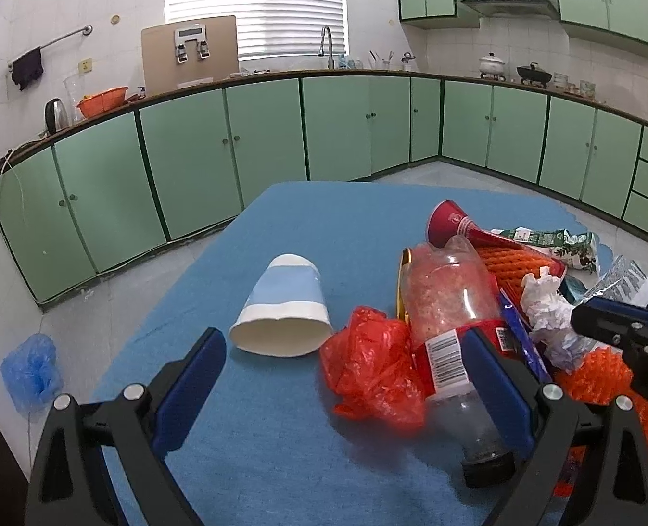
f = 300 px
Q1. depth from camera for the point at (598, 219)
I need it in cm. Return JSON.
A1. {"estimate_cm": 131.3}

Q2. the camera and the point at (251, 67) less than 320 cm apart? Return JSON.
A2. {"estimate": true}

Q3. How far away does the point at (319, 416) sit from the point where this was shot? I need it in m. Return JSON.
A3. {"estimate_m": 0.179}

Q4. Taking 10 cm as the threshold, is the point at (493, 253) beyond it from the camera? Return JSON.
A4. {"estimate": true}

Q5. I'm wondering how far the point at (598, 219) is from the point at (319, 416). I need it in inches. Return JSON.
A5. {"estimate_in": 85.8}

